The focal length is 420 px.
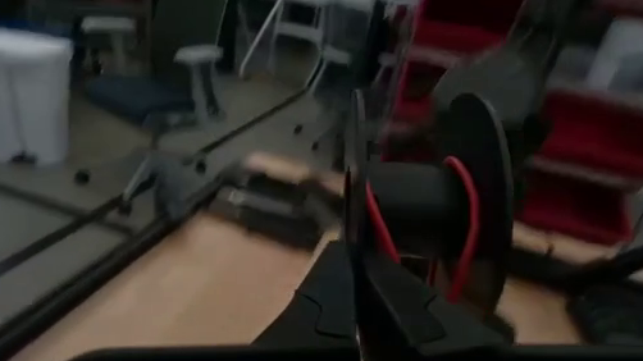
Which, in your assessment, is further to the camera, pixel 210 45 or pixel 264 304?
pixel 210 45

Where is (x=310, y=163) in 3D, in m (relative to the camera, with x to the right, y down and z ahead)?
(-0.073, -0.117, 2.838)

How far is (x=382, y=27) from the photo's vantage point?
3266 mm

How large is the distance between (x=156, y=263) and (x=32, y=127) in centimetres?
214.3

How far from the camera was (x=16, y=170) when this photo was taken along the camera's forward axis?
6.829 ft

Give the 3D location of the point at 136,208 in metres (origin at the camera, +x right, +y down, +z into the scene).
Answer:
(-0.883, 0.132, 1.971)

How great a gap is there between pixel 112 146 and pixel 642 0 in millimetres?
2673

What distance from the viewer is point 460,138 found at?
141 millimetres

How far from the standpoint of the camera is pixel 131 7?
122.68 inches

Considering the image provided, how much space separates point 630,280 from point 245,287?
51.1 centimetres

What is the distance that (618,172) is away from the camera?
1679 millimetres

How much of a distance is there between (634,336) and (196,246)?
1.653 ft

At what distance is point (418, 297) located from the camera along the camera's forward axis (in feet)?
0.237

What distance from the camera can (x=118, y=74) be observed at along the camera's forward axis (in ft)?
6.959

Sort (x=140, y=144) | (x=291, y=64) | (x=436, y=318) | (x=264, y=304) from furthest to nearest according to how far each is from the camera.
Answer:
(x=291, y=64)
(x=140, y=144)
(x=264, y=304)
(x=436, y=318)

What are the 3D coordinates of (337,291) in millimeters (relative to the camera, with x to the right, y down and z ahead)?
(3, 20, 75)

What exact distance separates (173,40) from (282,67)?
121.49 inches

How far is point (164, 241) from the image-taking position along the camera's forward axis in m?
0.491

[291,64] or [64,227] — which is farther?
[291,64]

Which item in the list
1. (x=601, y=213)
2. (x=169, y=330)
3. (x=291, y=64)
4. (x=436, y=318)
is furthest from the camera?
(x=291, y=64)

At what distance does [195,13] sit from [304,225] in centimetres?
172.3

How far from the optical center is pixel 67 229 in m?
1.721

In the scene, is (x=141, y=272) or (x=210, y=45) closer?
(x=141, y=272)
